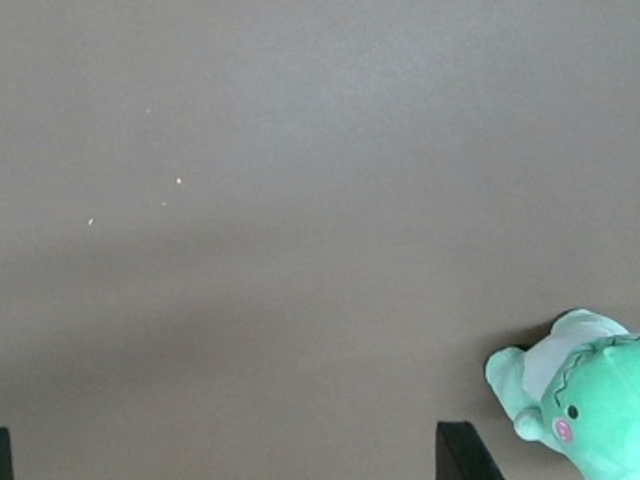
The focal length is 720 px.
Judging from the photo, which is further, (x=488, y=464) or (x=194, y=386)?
(x=194, y=386)

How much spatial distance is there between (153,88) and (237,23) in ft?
0.284

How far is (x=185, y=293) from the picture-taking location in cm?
60.3

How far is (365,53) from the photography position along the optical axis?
0.581 m

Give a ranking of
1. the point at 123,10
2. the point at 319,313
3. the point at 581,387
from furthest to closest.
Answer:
the point at 319,313 > the point at 123,10 > the point at 581,387

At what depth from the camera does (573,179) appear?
0.609 metres

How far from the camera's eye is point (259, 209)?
1.955ft

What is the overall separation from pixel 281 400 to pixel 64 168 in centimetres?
26.7

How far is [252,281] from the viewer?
60.5cm

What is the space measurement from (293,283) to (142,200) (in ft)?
0.470

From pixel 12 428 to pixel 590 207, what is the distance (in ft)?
1.712

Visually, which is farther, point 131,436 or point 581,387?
point 131,436

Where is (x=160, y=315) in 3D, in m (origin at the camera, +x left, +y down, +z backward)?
(0.134, 0.063, -0.604)

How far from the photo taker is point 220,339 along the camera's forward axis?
61.0 cm

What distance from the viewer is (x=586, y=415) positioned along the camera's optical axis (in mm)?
467

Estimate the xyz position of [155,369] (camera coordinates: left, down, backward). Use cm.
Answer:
(13.9, 10.8, -61.1)

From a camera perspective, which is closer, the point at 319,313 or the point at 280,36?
the point at 280,36

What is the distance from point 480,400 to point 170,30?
404 millimetres

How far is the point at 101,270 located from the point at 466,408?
1.078ft

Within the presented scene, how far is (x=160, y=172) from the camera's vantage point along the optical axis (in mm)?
586

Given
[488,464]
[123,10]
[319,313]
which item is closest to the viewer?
[488,464]

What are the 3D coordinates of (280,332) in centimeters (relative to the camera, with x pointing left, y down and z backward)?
(3.4, 7.6, -61.3)

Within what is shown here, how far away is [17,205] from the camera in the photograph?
1.909 ft
